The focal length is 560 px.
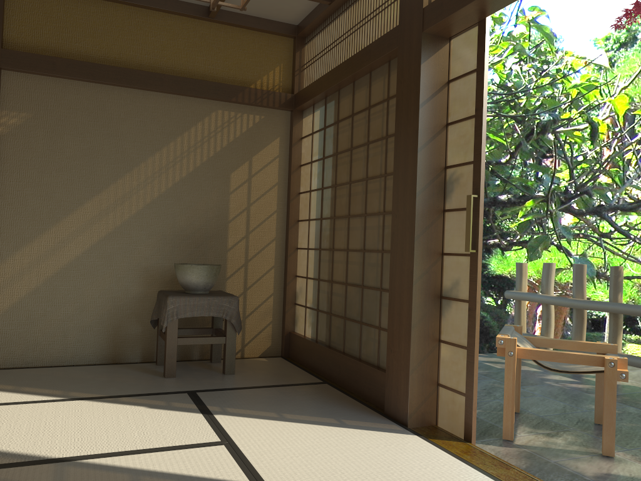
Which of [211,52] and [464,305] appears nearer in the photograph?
[464,305]

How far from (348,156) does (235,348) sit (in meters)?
1.68

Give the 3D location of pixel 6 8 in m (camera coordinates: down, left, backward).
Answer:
(-1.74, 2.36, -4.17)

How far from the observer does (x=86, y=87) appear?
439 centimetres

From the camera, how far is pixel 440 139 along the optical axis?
126 inches

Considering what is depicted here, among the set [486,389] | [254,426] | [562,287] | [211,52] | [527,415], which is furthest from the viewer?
[562,287]

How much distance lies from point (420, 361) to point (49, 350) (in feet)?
9.53

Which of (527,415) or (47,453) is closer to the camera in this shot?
(47,453)

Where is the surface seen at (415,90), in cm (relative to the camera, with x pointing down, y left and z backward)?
(-86, -55, -317)

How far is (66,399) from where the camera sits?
11.1 feet

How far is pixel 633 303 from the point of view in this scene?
7750 mm

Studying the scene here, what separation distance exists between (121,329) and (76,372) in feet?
1.70

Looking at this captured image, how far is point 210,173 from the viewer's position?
4782mm

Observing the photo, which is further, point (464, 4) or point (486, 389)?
point (486, 389)

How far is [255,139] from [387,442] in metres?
3.01

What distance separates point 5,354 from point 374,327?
9.11 feet

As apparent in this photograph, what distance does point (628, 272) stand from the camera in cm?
780

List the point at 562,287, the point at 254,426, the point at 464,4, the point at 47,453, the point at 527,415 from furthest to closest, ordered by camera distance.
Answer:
the point at 562,287
the point at 527,415
the point at 254,426
the point at 464,4
the point at 47,453

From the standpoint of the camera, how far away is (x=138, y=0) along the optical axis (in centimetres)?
448

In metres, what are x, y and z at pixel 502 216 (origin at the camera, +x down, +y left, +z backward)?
(-0.38, -2.89, -8.82)

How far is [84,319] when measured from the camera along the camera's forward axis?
439 centimetres

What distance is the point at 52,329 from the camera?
4292 mm

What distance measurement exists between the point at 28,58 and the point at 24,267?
1572 millimetres
